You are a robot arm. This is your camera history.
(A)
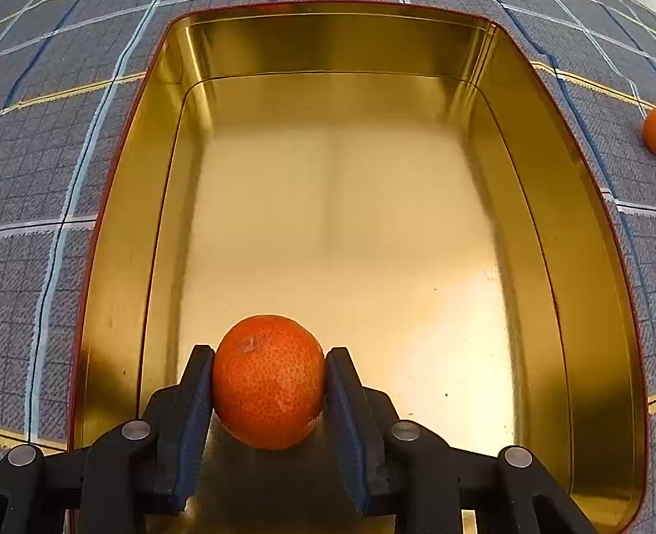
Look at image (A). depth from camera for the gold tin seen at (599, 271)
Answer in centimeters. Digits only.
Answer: 12.1
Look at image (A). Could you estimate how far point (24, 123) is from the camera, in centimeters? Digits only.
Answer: 18.8
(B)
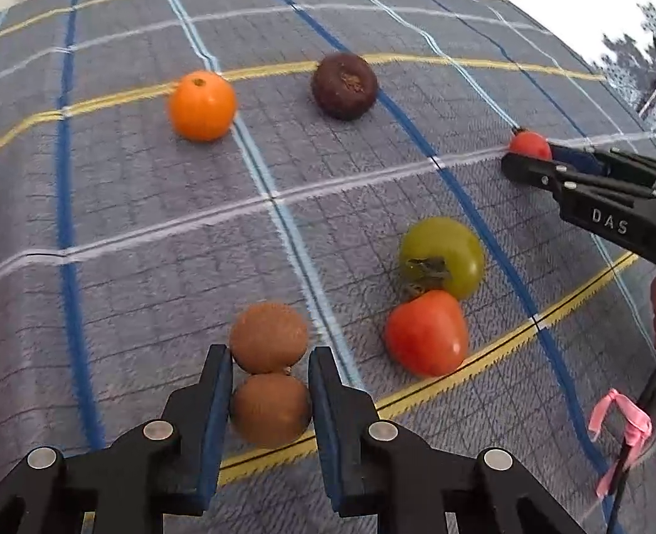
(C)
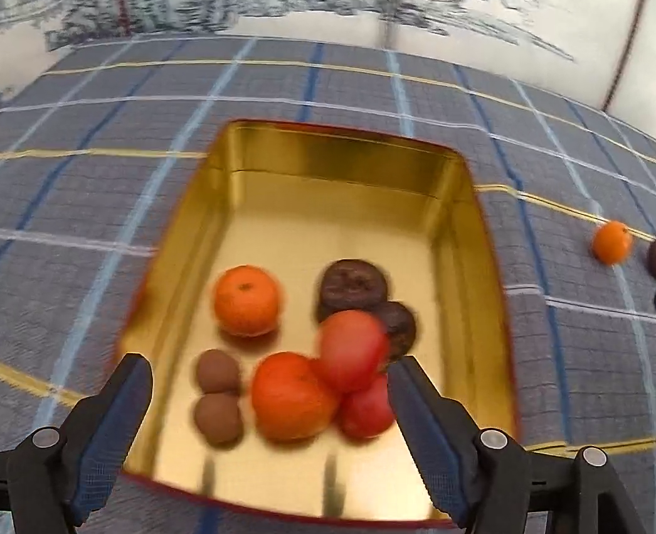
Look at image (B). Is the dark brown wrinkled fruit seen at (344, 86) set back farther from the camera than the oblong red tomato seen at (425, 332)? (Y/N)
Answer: Y.
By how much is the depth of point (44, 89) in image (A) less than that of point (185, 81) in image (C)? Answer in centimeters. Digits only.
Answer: 19.4
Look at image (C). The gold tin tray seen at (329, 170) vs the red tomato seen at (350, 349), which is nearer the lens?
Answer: red tomato
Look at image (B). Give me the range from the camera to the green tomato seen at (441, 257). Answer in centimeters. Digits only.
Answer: 15.0
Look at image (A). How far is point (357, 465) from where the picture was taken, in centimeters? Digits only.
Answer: 7.0
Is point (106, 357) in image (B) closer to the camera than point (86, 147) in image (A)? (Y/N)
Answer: Y.
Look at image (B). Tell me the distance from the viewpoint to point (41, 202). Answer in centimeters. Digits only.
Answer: 15.5
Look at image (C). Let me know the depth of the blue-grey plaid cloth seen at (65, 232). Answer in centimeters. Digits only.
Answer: 23.8
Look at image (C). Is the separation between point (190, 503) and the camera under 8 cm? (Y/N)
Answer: N.
